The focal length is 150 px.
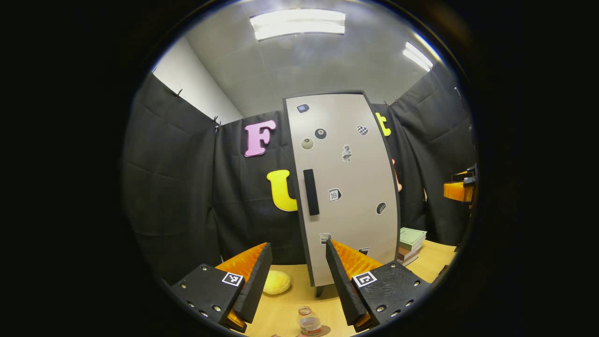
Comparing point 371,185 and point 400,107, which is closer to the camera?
point 371,185

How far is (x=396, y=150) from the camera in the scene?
118.3 centimetres

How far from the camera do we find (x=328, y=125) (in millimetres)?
573

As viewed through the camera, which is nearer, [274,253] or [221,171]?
[274,253]

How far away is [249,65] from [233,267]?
2.778m

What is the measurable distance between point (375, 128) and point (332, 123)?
182 mm

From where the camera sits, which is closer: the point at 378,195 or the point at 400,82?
the point at 378,195

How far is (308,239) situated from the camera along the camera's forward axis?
18.73 inches

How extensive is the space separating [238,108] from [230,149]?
2299 millimetres

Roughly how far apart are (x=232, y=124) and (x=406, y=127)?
72.45 inches

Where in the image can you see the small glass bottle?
(309, 322)

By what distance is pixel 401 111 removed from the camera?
1.282 metres

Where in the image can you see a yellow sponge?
[276,282]

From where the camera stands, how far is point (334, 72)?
2.012m

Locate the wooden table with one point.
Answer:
(285, 313)

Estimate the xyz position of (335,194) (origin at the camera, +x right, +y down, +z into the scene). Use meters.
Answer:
(0.127, 0.095, 0.506)

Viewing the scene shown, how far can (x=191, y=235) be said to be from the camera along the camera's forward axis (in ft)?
2.500

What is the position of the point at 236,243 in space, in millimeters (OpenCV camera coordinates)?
(-497, 651, 970)

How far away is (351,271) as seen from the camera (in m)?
0.086

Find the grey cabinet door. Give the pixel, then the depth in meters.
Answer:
(348,187), 0.506 meters

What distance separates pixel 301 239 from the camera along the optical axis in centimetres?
91.6
